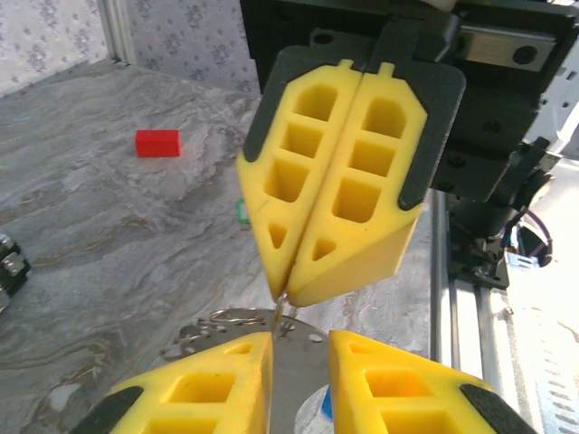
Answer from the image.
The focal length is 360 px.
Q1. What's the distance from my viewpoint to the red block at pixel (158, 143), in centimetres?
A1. 50.9 cm or so.

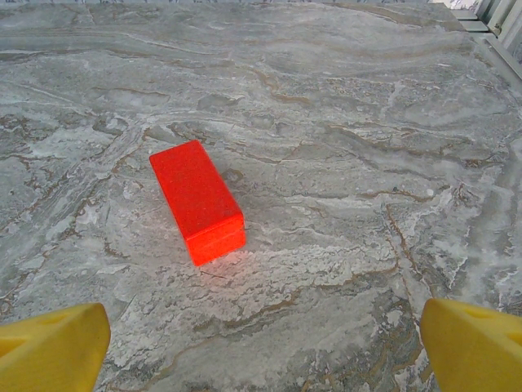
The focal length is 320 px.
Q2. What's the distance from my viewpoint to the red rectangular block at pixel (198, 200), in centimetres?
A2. 15.6 cm or so.

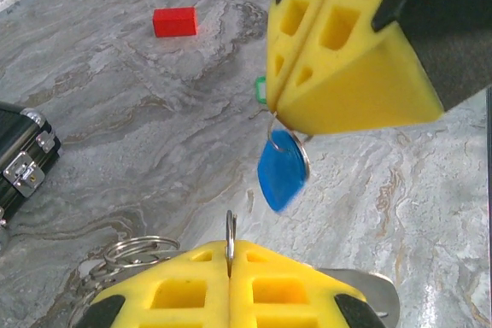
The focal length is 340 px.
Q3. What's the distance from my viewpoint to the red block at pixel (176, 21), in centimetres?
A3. 47.4 cm or so.

